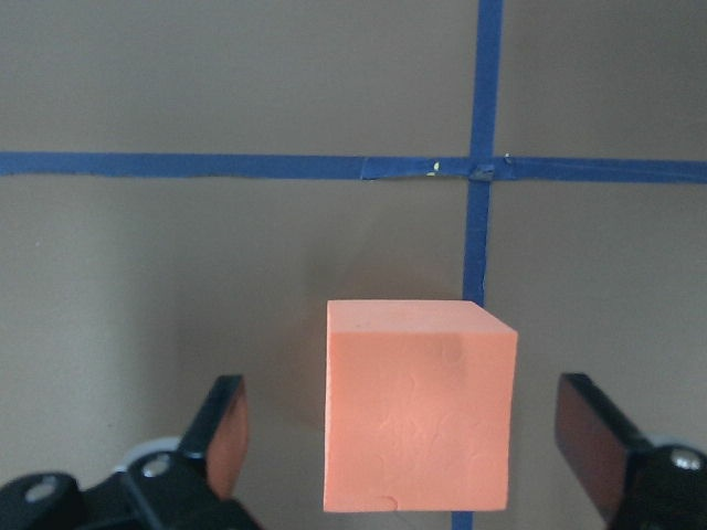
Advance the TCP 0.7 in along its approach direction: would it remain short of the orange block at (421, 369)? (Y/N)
N

